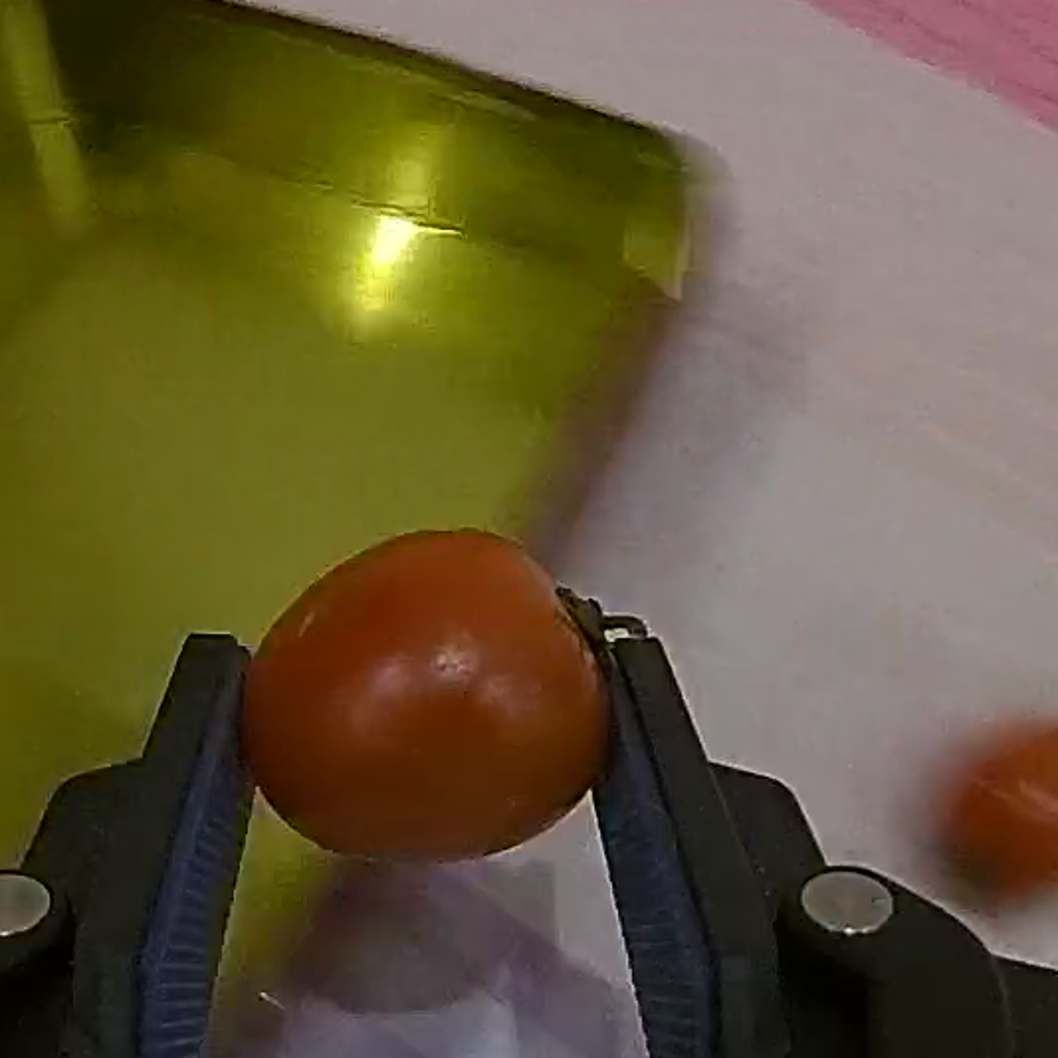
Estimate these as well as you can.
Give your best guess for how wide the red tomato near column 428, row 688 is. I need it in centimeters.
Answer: roughly 3.2 centimeters
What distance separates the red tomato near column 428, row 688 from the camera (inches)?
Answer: roughly 4.0 inches
